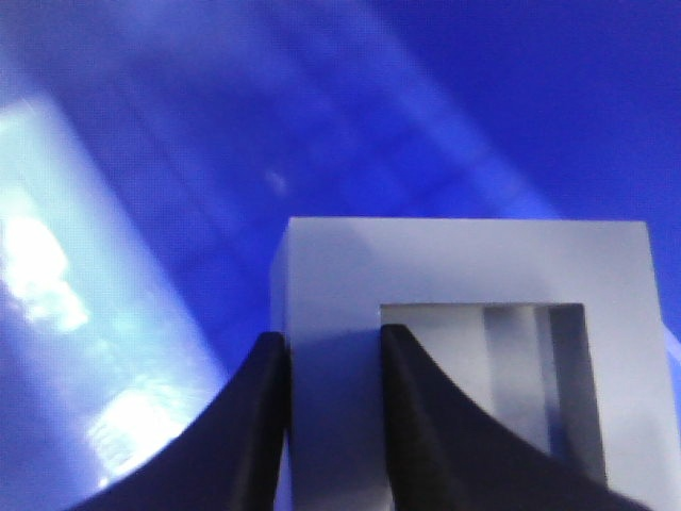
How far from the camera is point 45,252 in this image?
9.70 inches

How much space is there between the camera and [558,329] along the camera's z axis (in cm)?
13.4

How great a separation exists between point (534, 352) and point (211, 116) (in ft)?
0.69

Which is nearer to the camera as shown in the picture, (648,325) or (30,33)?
(648,325)

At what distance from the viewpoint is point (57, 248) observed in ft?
0.81

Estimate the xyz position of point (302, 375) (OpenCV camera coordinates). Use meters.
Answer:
(-0.005, 0.031, 0.112)

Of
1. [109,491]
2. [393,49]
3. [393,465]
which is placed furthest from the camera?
[393,49]

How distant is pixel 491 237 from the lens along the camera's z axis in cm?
12.8

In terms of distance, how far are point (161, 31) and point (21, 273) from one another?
0.453 ft

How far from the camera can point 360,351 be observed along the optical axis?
0.12 m

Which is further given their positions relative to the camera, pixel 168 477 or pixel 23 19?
pixel 23 19

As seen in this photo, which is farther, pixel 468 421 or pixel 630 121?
pixel 630 121

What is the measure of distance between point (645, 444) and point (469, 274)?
5.6 centimetres

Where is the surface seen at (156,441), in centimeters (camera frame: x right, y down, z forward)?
(-7.1, 8.8, 22.1)

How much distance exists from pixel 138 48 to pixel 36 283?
0.423ft

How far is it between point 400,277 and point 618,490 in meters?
0.07

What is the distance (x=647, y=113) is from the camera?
210 mm

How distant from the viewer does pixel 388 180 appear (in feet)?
0.92

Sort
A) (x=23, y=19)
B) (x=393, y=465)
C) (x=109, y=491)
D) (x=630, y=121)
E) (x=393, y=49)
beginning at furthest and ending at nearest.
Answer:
1. (x=393, y=49)
2. (x=23, y=19)
3. (x=630, y=121)
4. (x=393, y=465)
5. (x=109, y=491)

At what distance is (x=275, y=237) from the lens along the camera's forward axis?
0.26 meters

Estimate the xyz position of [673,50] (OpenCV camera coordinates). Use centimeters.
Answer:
(12.5, -6.5, 19.0)

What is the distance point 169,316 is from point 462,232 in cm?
16.1

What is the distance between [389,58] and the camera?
30.9 cm
